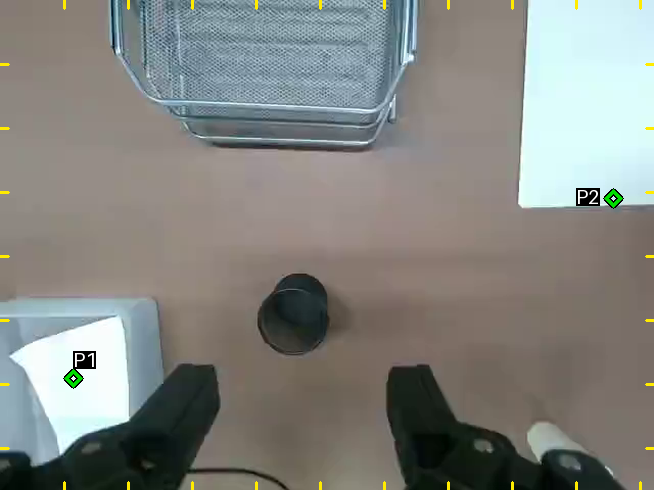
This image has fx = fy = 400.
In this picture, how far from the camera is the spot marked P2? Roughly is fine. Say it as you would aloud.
Fifty-six centimetres.
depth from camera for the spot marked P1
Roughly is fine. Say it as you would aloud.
Sixty-two centimetres.
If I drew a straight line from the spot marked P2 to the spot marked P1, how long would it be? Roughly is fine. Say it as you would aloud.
Eighty-six centimetres.
